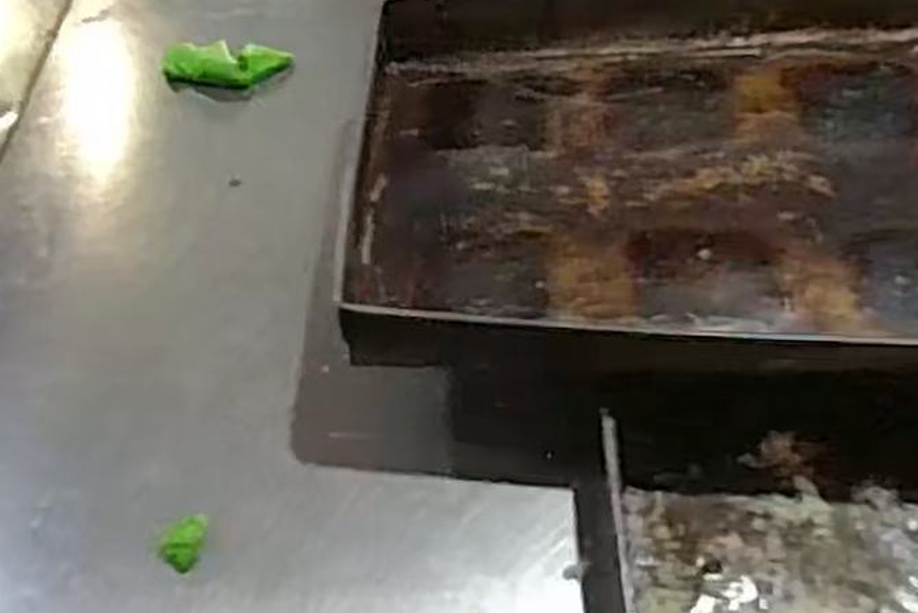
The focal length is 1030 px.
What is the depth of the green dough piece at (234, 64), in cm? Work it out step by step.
Opposite edges: (161, 61), (291, 69)
True span ~ 13.3 cm
Apparent span = sqrt((291 - 161)**2 + (69 - 61)**2) = 130 px
Distance from the camera = focal length * true span / apparent span = 1030 * 13.3 / 130 = 105.4 cm
